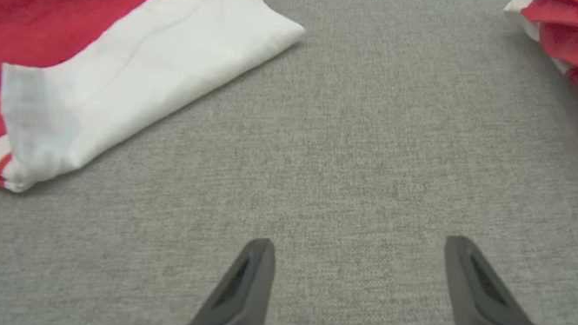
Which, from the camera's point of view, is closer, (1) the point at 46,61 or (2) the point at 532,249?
(2) the point at 532,249

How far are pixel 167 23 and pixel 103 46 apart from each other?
0.03 m

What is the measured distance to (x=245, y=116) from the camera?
18.9 cm

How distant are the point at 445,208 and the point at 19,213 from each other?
152mm

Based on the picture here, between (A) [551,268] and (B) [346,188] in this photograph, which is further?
(B) [346,188]

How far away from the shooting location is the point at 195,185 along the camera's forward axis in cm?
16.3

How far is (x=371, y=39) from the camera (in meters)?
0.23

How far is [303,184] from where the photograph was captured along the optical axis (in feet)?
0.52

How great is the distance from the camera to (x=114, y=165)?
176 millimetres

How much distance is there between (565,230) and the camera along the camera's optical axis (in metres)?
0.13

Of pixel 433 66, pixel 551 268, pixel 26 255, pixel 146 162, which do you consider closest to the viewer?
pixel 551 268

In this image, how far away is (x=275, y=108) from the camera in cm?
19.1

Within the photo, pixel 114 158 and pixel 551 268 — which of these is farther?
pixel 114 158

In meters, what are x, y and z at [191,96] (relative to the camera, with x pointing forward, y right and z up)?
(0.199, -0.042, 0.028)

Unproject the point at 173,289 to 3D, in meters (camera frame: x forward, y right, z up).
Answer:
(0.134, -0.036, -0.039)

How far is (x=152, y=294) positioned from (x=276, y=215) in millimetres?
46

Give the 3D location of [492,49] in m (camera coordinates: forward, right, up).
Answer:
(0.207, 0.099, 0.056)

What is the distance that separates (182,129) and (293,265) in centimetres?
8.2

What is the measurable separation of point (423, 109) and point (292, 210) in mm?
74

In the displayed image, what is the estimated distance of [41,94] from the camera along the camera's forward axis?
0.18 metres

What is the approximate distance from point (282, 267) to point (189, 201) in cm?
4.5

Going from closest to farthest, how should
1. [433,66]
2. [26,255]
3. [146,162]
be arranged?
[26,255], [146,162], [433,66]

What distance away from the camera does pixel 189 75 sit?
201mm
